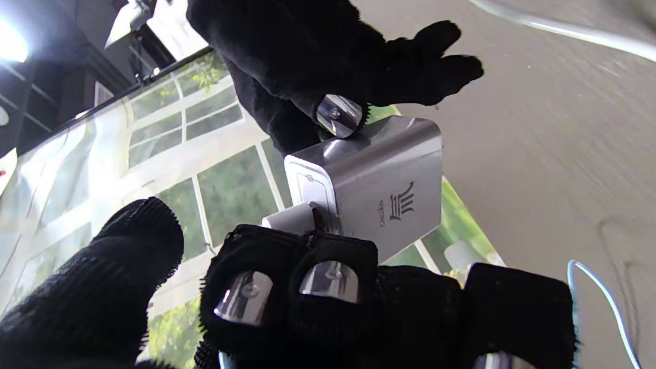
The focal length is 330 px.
pixel [490, 277]-the charger @ [385, 181] closer to camera = pixel [490, 277]
pixel [10, 201] depth value = 94.7 centimeters
pixel [563, 330] observed depth = 6.1 centimeters
